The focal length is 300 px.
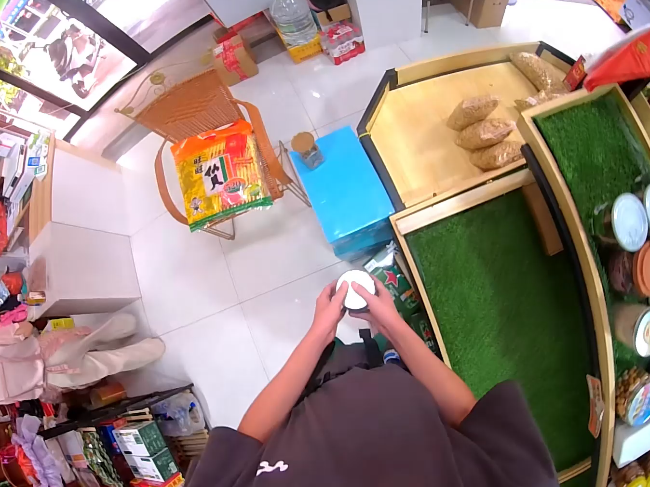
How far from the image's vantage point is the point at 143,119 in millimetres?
998

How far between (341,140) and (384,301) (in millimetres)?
606

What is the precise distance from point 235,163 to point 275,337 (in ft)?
3.35

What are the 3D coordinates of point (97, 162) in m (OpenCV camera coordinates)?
(-2.114, -0.830, 2.116)

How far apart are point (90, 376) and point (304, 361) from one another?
4.589 feet

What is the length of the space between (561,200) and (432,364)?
1.357 feet

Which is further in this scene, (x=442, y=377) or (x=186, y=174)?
(x=186, y=174)

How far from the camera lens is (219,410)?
5.294 feet

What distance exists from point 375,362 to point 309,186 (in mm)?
626

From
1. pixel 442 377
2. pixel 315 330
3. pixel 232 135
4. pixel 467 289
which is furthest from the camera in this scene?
pixel 232 135

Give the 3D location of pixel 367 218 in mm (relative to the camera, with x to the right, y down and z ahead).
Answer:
(139, -83, 958)

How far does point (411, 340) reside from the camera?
51.5 centimetres

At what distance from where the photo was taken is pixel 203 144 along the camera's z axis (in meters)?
1.21

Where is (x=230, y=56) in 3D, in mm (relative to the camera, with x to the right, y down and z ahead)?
(-638, -1339, 1715)

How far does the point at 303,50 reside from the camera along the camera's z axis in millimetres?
1768

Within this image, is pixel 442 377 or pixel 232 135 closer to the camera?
pixel 442 377

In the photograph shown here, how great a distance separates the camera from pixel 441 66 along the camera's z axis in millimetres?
966

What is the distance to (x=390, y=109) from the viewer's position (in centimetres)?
106.8

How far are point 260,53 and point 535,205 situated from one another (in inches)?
83.64

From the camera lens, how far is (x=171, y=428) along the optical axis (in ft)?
4.73

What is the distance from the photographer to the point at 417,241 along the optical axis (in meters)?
0.90

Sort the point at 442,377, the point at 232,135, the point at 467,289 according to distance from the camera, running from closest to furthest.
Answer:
the point at 442,377
the point at 467,289
the point at 232,135
